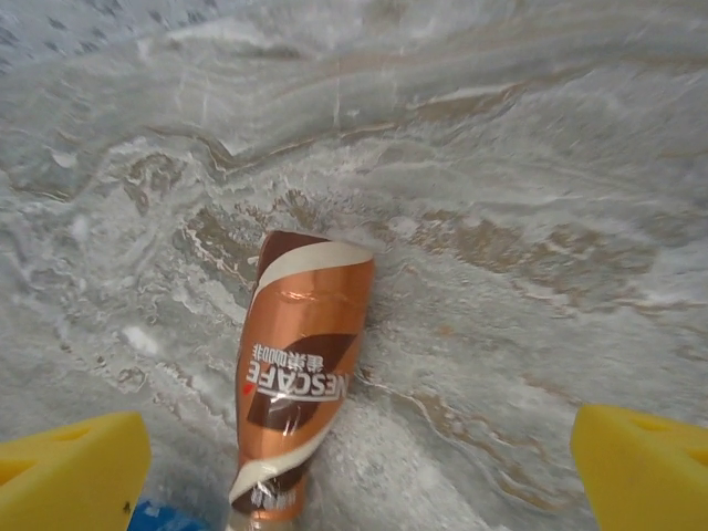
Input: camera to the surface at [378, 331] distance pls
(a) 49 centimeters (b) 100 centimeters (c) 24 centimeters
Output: c
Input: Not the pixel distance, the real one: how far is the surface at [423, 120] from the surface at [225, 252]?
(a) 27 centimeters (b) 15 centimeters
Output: b
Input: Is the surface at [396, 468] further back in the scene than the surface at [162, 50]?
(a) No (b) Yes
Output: a
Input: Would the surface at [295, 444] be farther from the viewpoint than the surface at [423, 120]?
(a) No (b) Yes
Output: a
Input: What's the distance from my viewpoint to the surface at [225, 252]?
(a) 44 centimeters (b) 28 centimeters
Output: b
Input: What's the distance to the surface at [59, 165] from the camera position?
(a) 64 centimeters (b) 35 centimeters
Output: b
